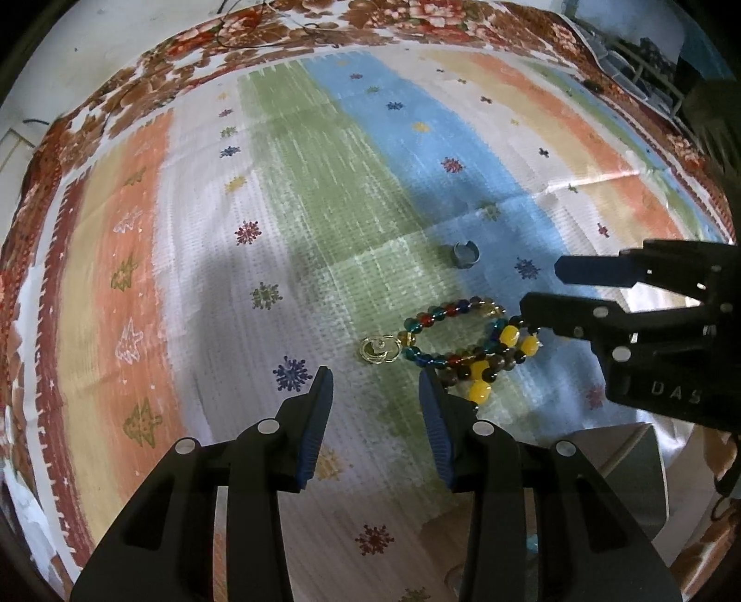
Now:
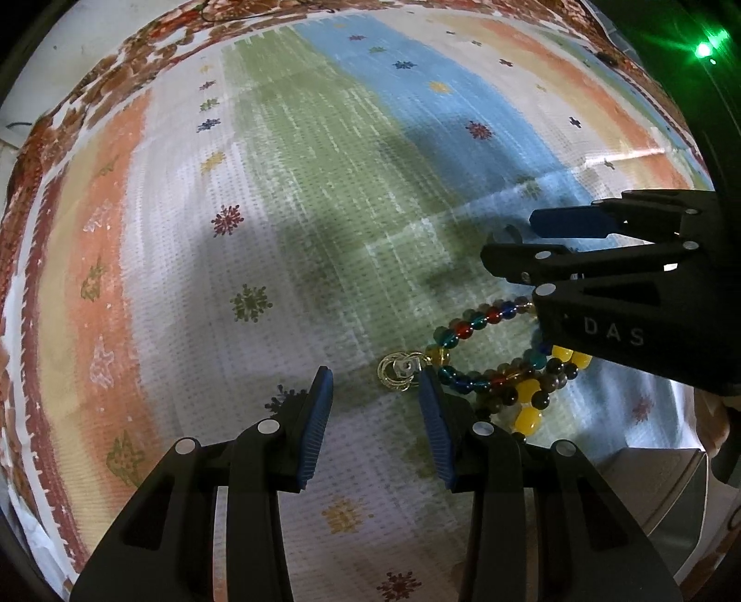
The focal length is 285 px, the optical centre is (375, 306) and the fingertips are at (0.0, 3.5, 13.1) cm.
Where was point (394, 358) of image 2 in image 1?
[372, 339]
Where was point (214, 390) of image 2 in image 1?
[232, 360]
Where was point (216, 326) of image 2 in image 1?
[237, 312]
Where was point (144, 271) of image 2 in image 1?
[175, 268]
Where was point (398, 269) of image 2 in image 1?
[379, 275]
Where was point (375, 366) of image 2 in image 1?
[358, 345]
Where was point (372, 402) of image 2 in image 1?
[354, 371]
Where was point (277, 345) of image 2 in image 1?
[284, 326]
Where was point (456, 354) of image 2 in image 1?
[421, 339]
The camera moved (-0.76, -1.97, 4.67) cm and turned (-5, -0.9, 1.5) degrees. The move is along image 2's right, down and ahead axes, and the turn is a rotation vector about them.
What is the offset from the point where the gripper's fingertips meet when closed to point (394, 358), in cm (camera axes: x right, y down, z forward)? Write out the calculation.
Match in image 1: (372, 339)
Lens distortion: small
With the camera's turn undone = (372, 339) rotated by (5, 0.9, -1.5) degrees = (377, 314)
Shift in y = 314 - 358 = -44 px
Pixels from centre = 314 - 306 = 8 px
Depth = (focal length · move down - pixels from centre · move ahead) / shift = (285 · (-1.97) - 8 · 4.67) / (-44) = (-561.45 - 37.36) / (-44) = -598.81 / (-44) = 13.6 cm
Right of the camera = (x - centre x) · depth / focal length = (394 - 375) · 13.6 / 285 = 0.9 cm
Down from the camera = (y - centre y) · depth / focal length = (358 - 306) · 13.6 / 285 = 2.5 cm
Offset = (right, down, depth) - fingertips = (0.9, 2.5, 13.6) - (0.0, 3.5, 13.1) = (0.9, -1.0, 0.5) cm
Between the fingers? maybe
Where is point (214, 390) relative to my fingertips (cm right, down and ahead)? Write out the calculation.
Match in image 1: (232, 360)
Lens distortion: too large to triangulate
Depth ≈ 12.4 cm
Right of the camera ≈ -8.2 cm
Down from the camera ≈ 4.3 cm
Offset = (right, down, depth) - fingertips = (-8.2, 4.3, 12.4) - (0.0, 3.5, 13.1) = (-8.2, 0.8, -0.7) cm
Between the fingers? no
